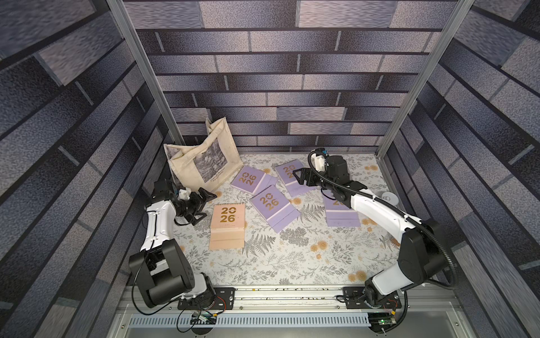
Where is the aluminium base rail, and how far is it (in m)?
(232, 304), 0.744 m
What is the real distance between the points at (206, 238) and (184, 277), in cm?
48.4
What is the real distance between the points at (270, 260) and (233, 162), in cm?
54.4
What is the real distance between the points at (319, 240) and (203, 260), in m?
0.501
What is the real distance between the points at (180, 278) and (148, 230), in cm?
14.3
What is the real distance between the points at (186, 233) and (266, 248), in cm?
36.9
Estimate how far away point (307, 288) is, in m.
0.792
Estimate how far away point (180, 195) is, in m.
0.789
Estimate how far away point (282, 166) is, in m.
1.162
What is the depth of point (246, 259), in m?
0.849
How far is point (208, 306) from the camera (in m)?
0.714
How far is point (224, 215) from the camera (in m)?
0.950
